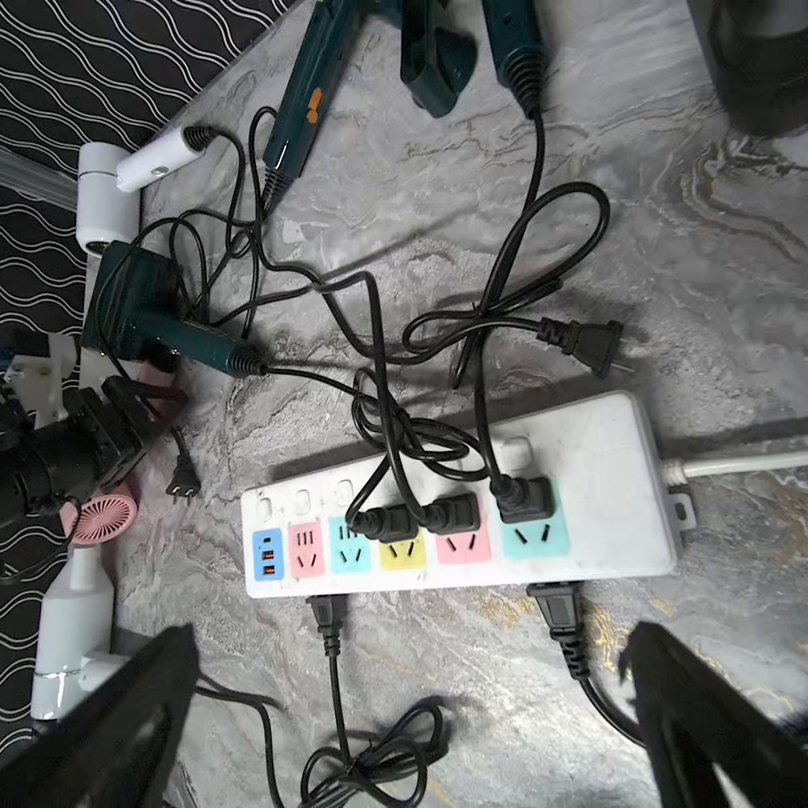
A mislabeled point sits on the white power strip @ x=609, y=534 although it was supposed to mark the black plug @ x=326, y=604. Is the mistake an offset to the right or left? Answer: Right
After turning this image a quarter turn clockwise, is the white power strip @ x=609, y=534 below or above the black plug @ x=326, y=604? Answer: Below
Which statement about distance from the camera is false: the white power strip @ x=609, y=534 is nearer or the black plug @ x=326, y=604 is nearer? Answer: The black plug is nearer
